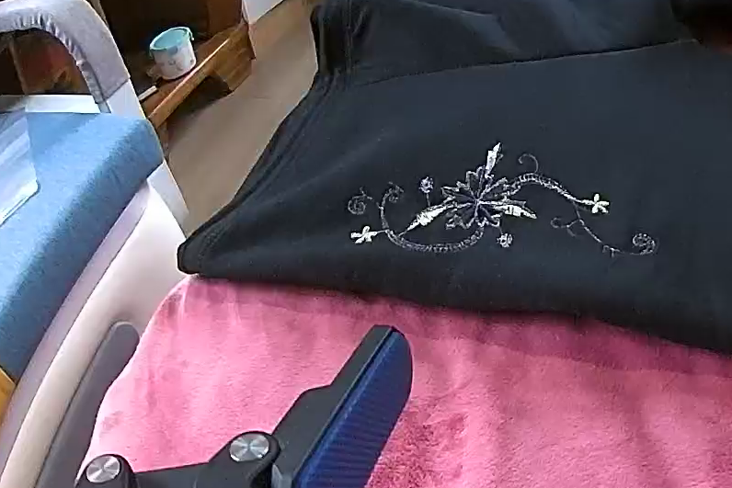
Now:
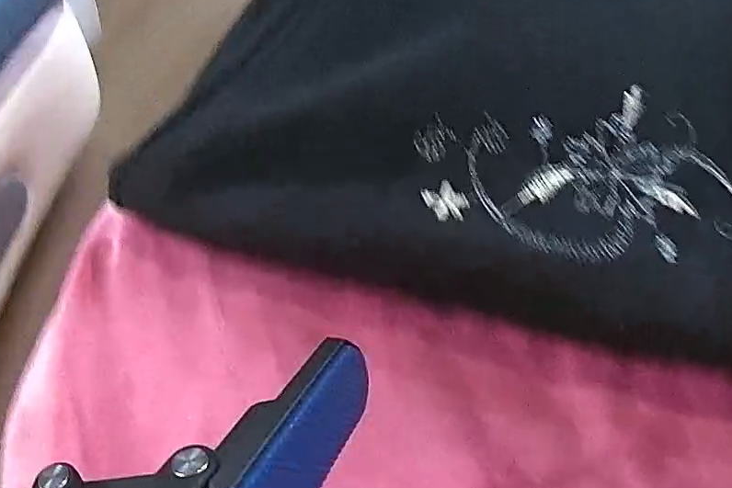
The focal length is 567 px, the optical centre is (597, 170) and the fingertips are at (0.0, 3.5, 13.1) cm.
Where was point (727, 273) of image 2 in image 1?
[554, 251]
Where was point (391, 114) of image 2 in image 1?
[340, 193]
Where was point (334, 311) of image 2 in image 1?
[303, 307]
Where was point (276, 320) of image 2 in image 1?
[271, 317]
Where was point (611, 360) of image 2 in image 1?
[477, 321]
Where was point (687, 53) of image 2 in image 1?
[546, 111]
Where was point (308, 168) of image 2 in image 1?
[289, 230]
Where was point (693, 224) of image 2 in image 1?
[531, 223]
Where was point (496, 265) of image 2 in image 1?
[392, 268]
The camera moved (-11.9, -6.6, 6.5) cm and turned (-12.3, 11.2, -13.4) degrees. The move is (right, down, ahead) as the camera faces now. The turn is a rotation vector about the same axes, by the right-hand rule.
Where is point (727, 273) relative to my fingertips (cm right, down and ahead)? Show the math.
Same point in image 1: (554, 251)
Lens distortion: small
Corrected for the turn = (554, 251) rotated by (12.3, -11.2, 13.4) degrees = (437, 104)
Disparity in x = 437 - 727 = -290 px
Pixels from centre = 437 - 597 = -160 px
Depth = (focal length · move right - pixels from centre · move ahead) / disparity = (567 · (-11.9) - (-160) · 6.5) / (-290) = (-6747.3 - (-1040)) / (-290) = -5707.3 / (-290) = 19.7 cm
Right of the camera ≈ 4.7 cm
Down from the camera ≈ 3.7 cm
From the fingertips = (right, down, depth) - fingertips = (4.7, 3.7, 19.7) - (0.0, 3.5, 13.1) = (4.7, 0.2, 6.6) cm
If I closed now, would that point be between the fingertips? no
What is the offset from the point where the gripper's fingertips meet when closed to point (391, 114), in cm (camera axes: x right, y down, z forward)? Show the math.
Same point in image 1: (340, 193)
Lens distortion: too large to triangulate
Depth by eye ≈ 18.7 cm
Right of the camera ≈ -7.1 cm
Down from the camera ≈ -2.0 cm
From the fingertips = (right, down, depth) - fingertips = (-7.1, -2.0, 18.7) - (0.0, 3.5, 13.1) = (-7.1, -5.5, 5.6) cm
If I closed now, would that point be between the fingertips? no
